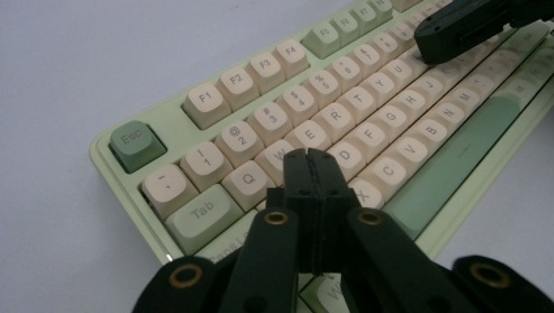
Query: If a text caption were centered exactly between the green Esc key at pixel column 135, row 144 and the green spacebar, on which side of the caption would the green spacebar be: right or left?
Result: Right.
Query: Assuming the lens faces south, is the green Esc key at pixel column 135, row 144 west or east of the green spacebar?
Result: East.
